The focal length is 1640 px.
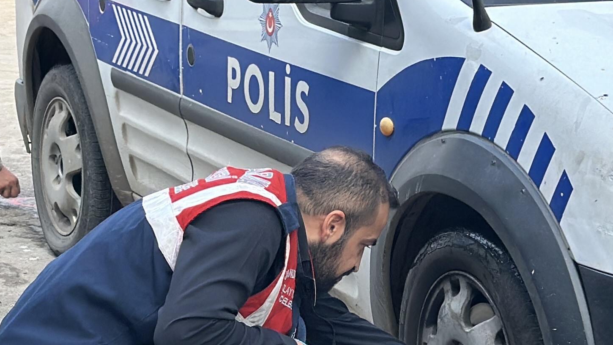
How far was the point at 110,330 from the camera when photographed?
3229 millimetres

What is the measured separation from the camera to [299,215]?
324 centimetres

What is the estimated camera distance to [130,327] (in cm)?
323

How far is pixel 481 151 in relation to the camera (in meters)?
3.57

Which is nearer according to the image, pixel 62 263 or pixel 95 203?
pixel 62 263

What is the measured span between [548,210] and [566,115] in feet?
0.65

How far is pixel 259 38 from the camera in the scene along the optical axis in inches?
177

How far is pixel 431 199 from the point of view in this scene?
3.82 m

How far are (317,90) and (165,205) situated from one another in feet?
3.62

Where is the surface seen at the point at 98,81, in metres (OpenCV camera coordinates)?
(-0.71, -0.31, 5.67)

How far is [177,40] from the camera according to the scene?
16.4 feet

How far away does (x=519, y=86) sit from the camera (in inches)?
137

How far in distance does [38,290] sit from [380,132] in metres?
1.03

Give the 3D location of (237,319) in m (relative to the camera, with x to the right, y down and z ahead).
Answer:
(-0.13, 0.28, 3.13)

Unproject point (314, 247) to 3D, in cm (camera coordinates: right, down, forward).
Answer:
(2, 15, 329)

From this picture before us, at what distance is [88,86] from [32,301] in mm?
2498

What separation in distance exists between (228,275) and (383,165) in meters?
0.96

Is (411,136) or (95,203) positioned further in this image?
(95,203)

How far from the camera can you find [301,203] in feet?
10.7

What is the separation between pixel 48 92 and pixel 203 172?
142 cm
